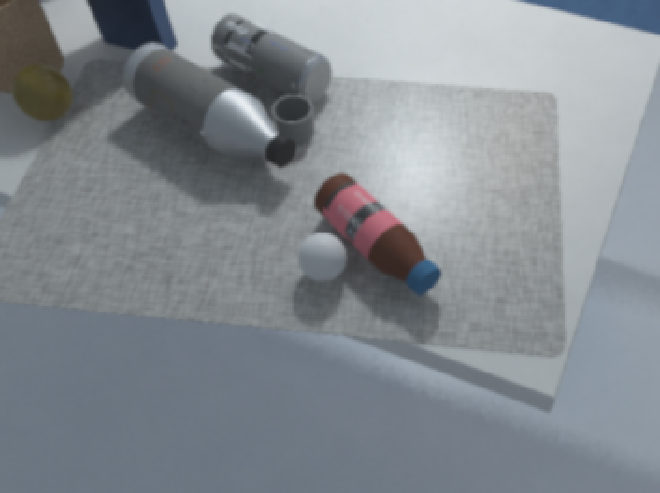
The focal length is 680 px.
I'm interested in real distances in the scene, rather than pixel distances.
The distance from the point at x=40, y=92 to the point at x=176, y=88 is 14.4 centimeters.
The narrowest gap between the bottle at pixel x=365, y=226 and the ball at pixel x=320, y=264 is 0.9 centimeters.
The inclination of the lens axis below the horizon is 53°.
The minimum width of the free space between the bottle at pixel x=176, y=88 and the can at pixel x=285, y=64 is 4.1 centimeters.
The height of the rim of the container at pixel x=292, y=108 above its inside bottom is 2.9 centimeters.
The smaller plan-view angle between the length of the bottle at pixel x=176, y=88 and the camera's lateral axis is 40°.
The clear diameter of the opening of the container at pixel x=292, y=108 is 3.8 centimeters.
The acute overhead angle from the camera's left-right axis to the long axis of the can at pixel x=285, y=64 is 38°.
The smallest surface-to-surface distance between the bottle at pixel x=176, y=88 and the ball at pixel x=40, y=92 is 5.9 centimeters.
